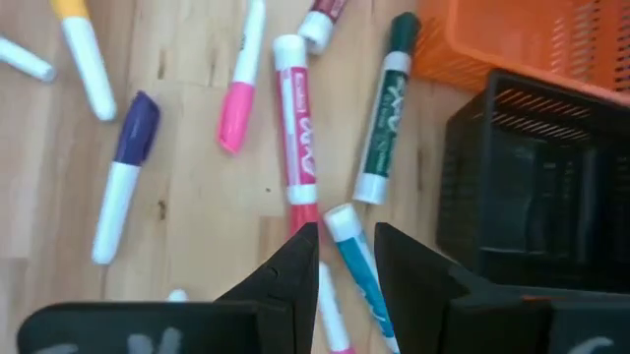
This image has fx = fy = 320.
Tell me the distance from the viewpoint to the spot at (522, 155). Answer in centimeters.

around 22.4 cm

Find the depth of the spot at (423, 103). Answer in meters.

around 0.211 m

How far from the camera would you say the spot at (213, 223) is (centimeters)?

around 17.6 cm

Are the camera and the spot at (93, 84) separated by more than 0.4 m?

no

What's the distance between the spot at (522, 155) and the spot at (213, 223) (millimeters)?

around 213 mm

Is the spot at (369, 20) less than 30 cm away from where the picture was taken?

yes

